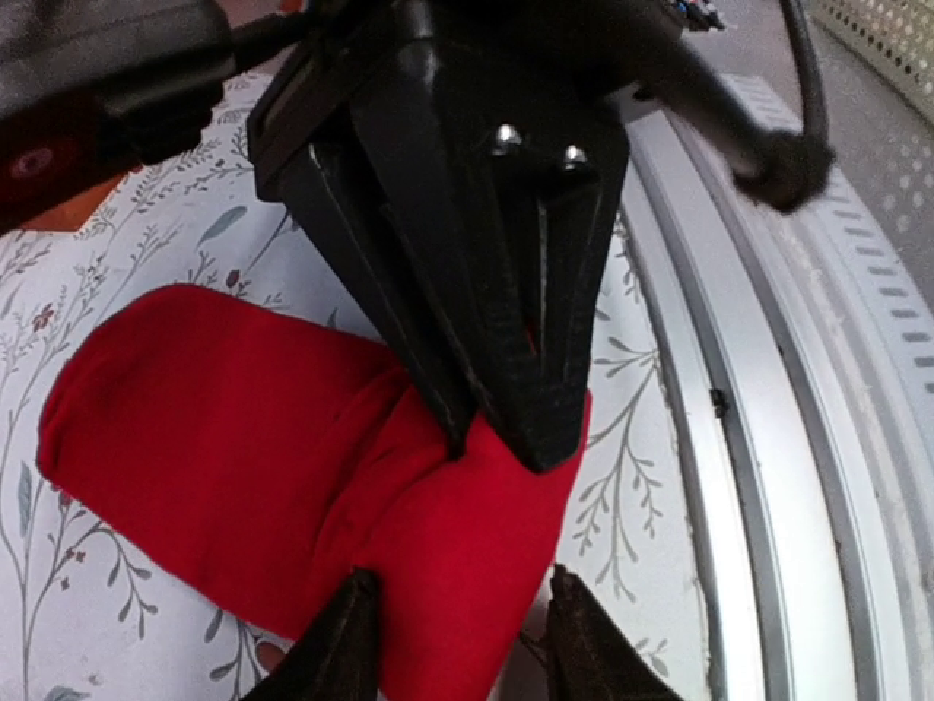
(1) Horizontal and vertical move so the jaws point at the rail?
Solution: Roughly 8.2 cm to the right and 1.1 cm up.
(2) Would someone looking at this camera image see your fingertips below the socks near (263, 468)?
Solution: Yes.
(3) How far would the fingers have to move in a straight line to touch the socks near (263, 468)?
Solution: I'd put it at 6.1 cm.
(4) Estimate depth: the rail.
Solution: 12.0 cm.
